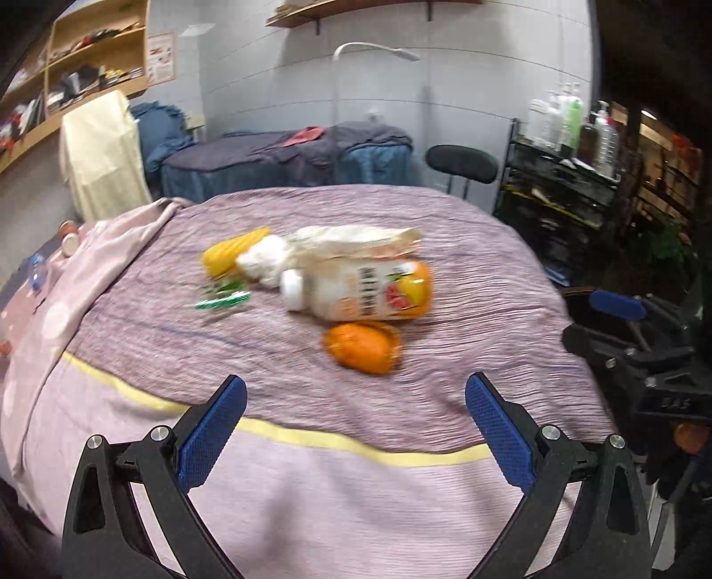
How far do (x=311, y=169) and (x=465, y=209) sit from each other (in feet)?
1.829

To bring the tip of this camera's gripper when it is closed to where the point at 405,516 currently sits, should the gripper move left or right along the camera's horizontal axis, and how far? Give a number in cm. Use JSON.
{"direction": "right", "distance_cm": 2.6}

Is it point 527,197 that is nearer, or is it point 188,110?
point 527,197

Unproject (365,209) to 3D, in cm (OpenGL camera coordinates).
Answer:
(1.1, 13.3, -39.6)

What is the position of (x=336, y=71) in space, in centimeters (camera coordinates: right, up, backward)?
(-11.7, 127.8, -113.6)

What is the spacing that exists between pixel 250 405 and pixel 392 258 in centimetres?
17.9

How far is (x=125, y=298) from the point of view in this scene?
30.1cm

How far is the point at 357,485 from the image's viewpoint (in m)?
0.129

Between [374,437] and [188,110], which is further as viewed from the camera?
[188,110]

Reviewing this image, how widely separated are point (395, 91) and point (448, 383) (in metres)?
1.393

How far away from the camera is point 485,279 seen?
0.278 m

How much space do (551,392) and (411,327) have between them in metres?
0.156

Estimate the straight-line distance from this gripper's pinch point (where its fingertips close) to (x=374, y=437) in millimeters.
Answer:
65

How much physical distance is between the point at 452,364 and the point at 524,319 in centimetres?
8.7

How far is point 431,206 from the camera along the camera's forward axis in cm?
39.4

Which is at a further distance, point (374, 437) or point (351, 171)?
point (351, 171)

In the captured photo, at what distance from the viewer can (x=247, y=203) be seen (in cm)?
48.5

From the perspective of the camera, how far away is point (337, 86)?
1.201m

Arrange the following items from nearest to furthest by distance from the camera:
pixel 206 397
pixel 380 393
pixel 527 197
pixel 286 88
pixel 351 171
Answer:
1. pixel 206 397
2. pixel 380 393
3. pixel 527 197
4. pixel 351 171
5. pixel 286 88

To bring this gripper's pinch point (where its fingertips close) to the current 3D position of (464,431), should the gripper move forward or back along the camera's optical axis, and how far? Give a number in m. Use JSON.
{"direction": "forward", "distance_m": 0.026}

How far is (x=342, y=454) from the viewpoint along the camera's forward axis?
145 millimetres

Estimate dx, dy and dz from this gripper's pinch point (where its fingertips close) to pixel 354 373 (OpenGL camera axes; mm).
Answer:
(-3, -31, -106)

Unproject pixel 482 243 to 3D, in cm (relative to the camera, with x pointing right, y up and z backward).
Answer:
(15.8, 7.0, -31.7)

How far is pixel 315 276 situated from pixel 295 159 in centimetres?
67.9

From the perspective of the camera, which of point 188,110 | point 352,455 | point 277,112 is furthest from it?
point 188,110

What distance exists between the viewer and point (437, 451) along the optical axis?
14.8cm

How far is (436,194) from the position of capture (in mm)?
436
